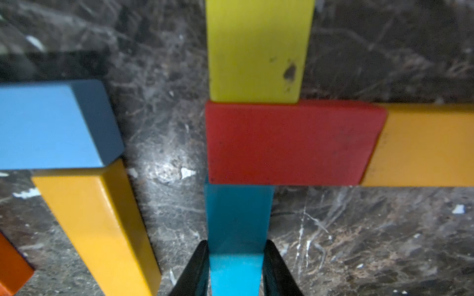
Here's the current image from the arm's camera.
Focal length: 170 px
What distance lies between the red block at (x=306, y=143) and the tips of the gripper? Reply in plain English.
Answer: Measured at the fingertips, my distance to the red block at (x=306, y=143) is 0.069 m.
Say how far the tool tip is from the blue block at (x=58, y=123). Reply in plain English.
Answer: The distance from the fingertips to the blue block at (x=58, y=123) is 0.094 m.
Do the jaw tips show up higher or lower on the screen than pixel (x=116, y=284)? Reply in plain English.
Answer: In the photo, the jaw tips appear higher than pixel (x=116, y=284).
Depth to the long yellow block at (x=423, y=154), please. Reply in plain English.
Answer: From the lens, the long yellow block at (x=423, y=154) is about 0.063 m away.
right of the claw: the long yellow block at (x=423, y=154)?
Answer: yes
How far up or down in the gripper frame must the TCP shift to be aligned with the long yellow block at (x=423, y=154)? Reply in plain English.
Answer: Seen from the wrist camera, the long yellow block at (x=423, y=154) sits off the gripper axis vertically, at 0.059 m up.
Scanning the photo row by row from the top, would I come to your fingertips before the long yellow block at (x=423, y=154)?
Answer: No.
